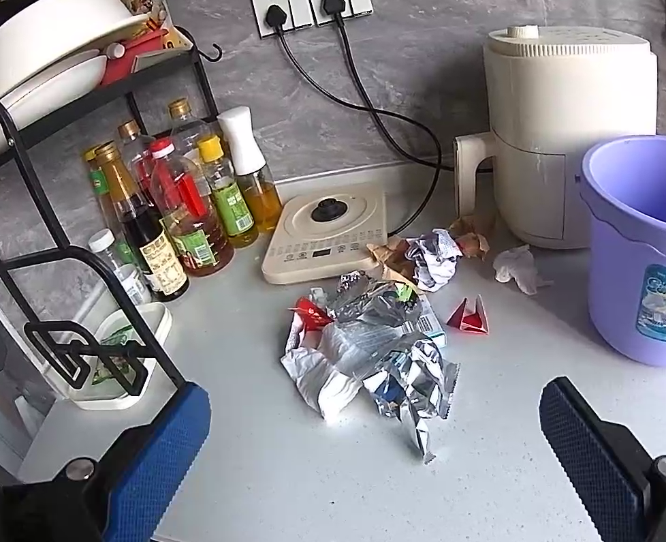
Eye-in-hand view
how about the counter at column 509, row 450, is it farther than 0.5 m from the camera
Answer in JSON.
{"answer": false}
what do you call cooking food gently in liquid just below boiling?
Simmering
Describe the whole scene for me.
A pale kitchen counter has a heap of crumpled foil, plastic and paper in the middle. Bottles stand by a black rack on the left, and a cream appliance with a handle and a purple bucket are on the right. Two black plugs are in the sockets on the grey marbled wall, and dark gripper jaws with blue pads show at the bottom corners.
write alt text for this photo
A pile of crumpled wrappers and paper on a kitchen counter, with bottles, a small electric appliance and a purple bucket around it.
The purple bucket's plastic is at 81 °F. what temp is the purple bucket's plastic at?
The purple bucket's plastic is at 81 °F.
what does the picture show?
It shows a kitchen counter littered with crumpled packaging, with bottles on one side and a purple bucket on the other, seen from between two gripper jaws.
